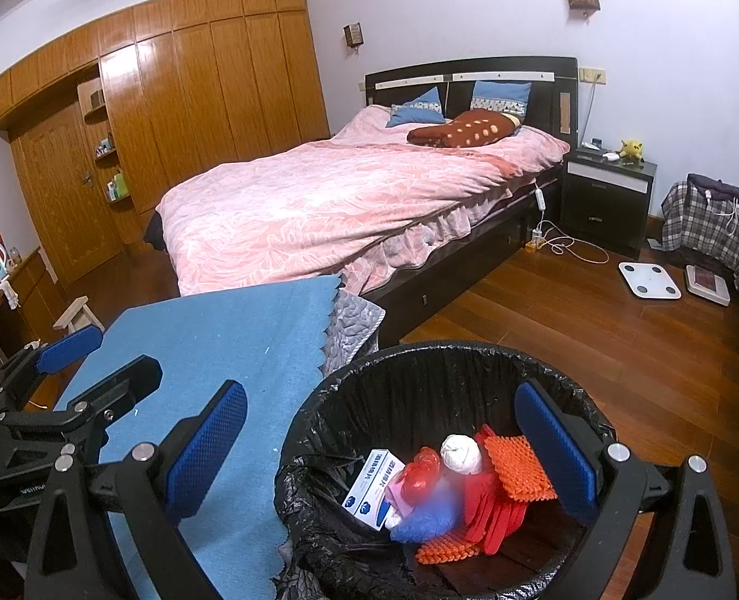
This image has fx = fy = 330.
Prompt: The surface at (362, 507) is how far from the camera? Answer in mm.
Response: 348 millimeters

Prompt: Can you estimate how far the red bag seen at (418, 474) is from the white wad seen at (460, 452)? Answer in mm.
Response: 63 millimeters

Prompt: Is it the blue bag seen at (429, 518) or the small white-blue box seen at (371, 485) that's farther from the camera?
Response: The small white-blue box

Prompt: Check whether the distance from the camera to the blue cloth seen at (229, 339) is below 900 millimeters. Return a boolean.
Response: True

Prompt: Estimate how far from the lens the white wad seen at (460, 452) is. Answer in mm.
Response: 377 millimeters

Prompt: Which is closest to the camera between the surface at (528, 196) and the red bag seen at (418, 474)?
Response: The red bag seen at (418, 474)

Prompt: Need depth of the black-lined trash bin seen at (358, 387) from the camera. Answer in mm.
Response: 393 millimeters

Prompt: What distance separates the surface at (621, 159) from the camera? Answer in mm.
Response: 1221 millimeters

